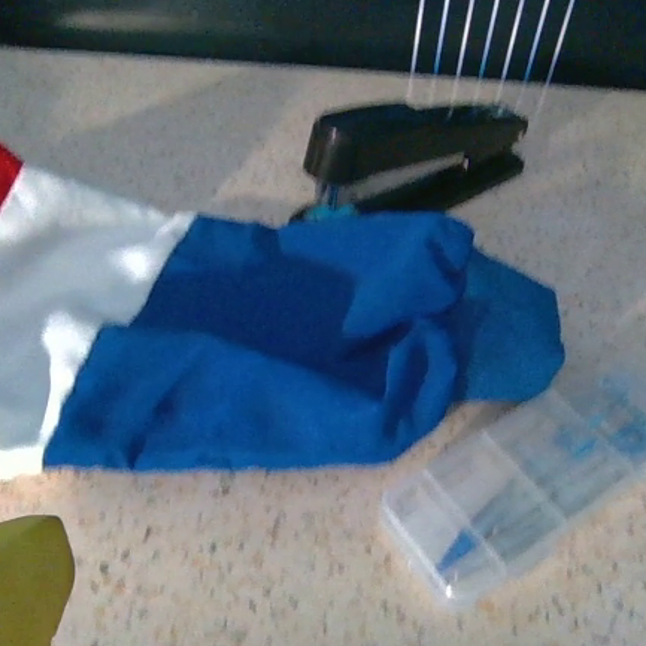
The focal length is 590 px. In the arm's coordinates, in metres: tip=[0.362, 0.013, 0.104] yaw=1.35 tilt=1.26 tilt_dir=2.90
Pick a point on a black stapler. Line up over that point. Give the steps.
Black stapler: at (416, 152)
Where the gripper would land: below the picture
Offset right in the picture ≈ 0.032 m
Offset up in the picture ≈ 0.216 m
Picture right, in the arm's axes = (cos(yaw), sin(yaw)) = (cos(1.35), sin(1.35)) = (0.219, 0.976)
Picture up, in the arm's axes = (-sin(yaw), cos(yaw)) = (-0.976, 0.219)
Move = offset right · picture right + offset up · picture up = 0.032 · (0.219, 0.976) + 0.216 · (-0.976, 0.219) = (-0.204, 0.079) m
Target = tip + move = (0.362, 0.013) + (-0.204, 0.079) = (0.158, 0.092) m
Distance to move = √((-0.204)² + 0.079²) = 0.219 m
Lined up already (within 0.02 m)? 0.219 ≥ 0.02, so no
